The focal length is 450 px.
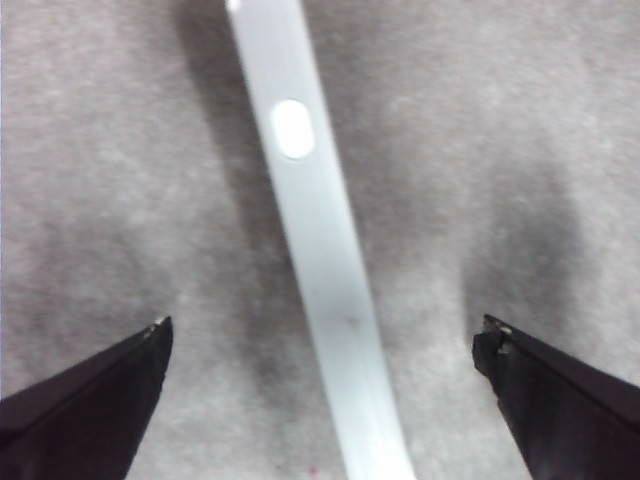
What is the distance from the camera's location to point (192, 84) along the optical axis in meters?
0.14

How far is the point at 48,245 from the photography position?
0.14 metres

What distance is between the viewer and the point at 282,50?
126 mm

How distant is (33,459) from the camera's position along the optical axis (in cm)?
7.8

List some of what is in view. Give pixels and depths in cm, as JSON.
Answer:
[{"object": "handle", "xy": [318, 230], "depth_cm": 12.8}]

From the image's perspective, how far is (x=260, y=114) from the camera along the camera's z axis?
127 millimetres

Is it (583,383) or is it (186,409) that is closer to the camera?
(583,383)

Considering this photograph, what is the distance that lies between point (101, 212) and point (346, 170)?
0.08 metres

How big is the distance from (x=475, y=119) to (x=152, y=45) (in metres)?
0.10

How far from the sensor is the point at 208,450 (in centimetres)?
13.8

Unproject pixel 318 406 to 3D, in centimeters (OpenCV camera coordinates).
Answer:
(-0.3, 5.1, 14.0)

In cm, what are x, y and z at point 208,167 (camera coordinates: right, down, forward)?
(-3.7, -2.3, 14.2)

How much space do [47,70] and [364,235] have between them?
0.11m

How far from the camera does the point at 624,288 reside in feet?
0.47

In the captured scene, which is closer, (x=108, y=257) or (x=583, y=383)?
(x=583, y=383)

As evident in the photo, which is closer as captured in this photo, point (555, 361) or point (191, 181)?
point (555, 361)

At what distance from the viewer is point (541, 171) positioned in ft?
0.48

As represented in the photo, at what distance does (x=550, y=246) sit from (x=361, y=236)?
0.196 ft
